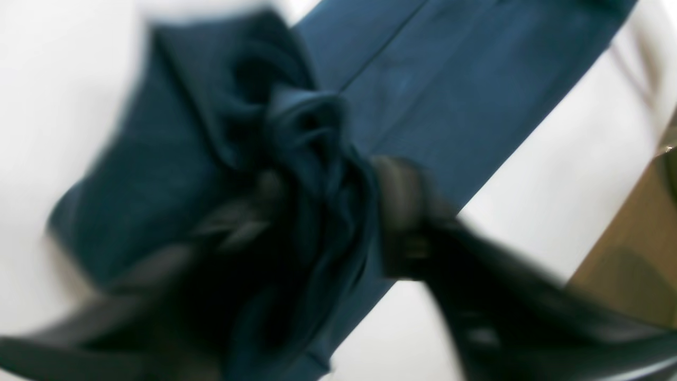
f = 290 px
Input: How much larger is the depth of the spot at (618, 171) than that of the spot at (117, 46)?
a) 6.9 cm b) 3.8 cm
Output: a)
